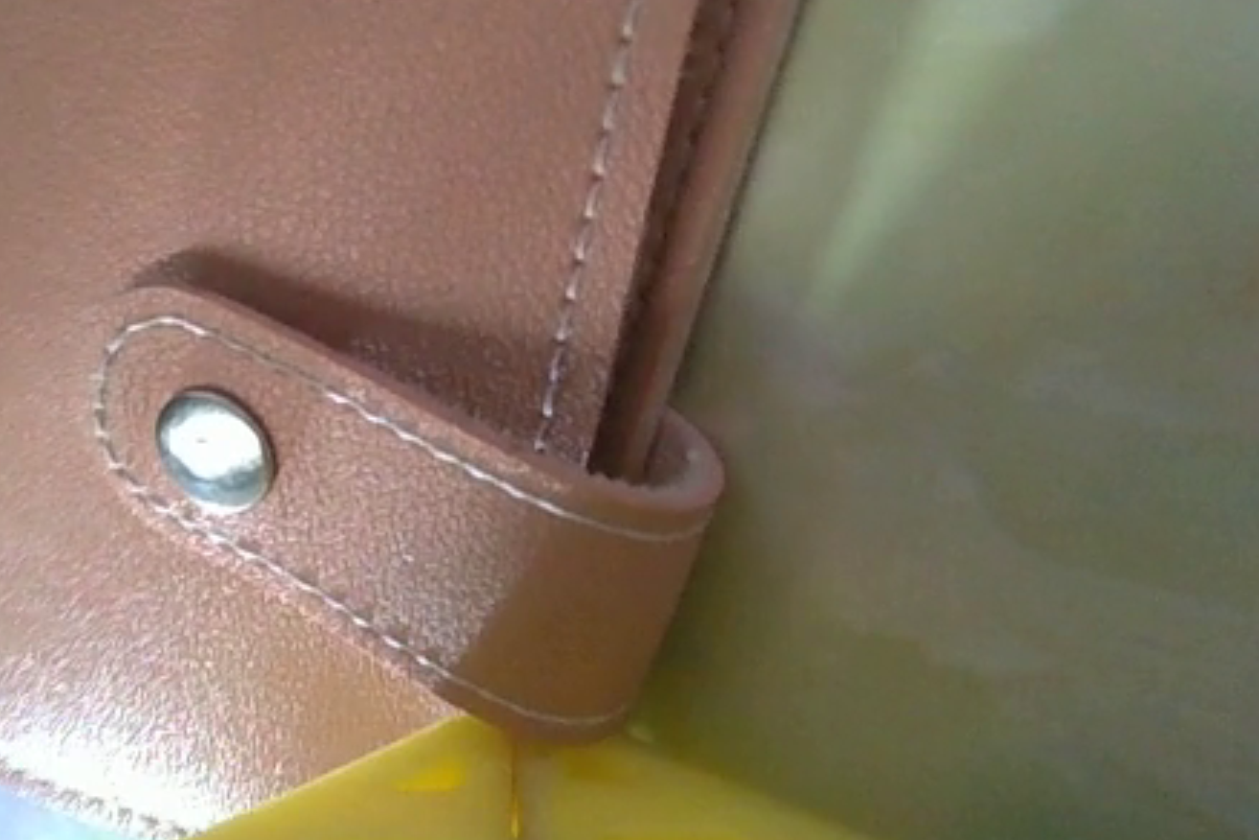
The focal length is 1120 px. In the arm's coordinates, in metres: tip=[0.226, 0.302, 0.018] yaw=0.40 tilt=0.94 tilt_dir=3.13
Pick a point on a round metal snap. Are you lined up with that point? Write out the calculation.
Round metal snap: pixel (211, 441)
Where the gripper would land if lowered straight down: (564, 743)
Error right in the image ≈ -0.006 m
Error up in the image ≈ 0.030 m
Image right, in the arm's axes = (cos(yaw), sin(yaw)) = (cos(0.40), sin(0.40)) = (0.921, 0.389)
Image up, in the arm's axes = (-sin(yaw), cos(yaw)) = (-0.389, 0.921)
Move = error right × image right + error up × image up = -0.006 × (0.921, 0.389) + 0.030 × (-0.389, 0.921) = (-0.017, 0.025) m
Target = tip + move = (0.226, 0.302) + (-0.017, 0.025) = (0.209, 0.327) m
Distance to move = √((-0.017)² + 0.025²) = 0.030 m
Lined up (within 0.02 m)? 0.030 ≥ 0.02, so no
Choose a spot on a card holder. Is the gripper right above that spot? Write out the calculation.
Card holder: pixel (306, 10)
Where the gripper would land if lowered straight down: (564, 743)
Error right in the image ≈ 0.003 m
Error up in the image ≈ 0.059 m
Image right, in the arm's axes = (cos(yaw), sin(yaw)) = (cos(0.40), sin(0.40)) = (0.921, 0.389)
Image up, in the arm's axes = (-sin(yaw), cos(yaw)) = (-0.389, 0.921)
Move = error right × image right + error up × image up = 0.003 × (0.921, 0.389) + 0.059 × (-0.389, 0.921) = (-0.020, 0.056) m
Target = tip + move = (0.226, 0.302) + (-0.020, 0.056) = (0.206, 0.358) m
Distance to move = √((-0.020)² + 0.056²) = 0.059 m
Lined up (within 0.02 m)? 0.059 ≥ 0.02, so no
